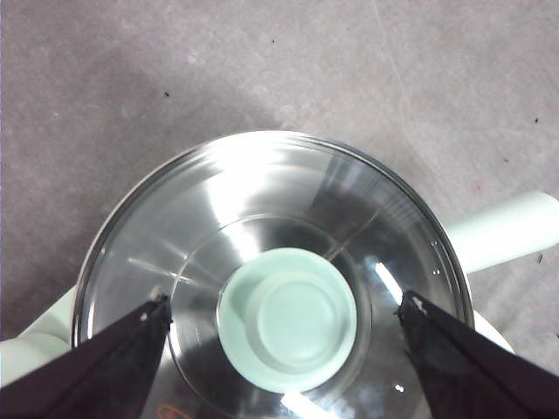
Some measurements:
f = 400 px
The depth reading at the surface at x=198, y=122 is 328 millimeters.
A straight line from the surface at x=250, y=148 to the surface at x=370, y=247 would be 72 millimeters long.
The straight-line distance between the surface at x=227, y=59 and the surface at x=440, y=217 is 226 millimeters.
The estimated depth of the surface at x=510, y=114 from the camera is 361 millimeters.
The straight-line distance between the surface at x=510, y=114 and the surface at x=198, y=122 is 277 millimeters.
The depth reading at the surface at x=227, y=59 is 344 millimeters.
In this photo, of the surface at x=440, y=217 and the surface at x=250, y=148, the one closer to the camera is the surface at x=250, y=148.
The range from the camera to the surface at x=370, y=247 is 186 millimeters.
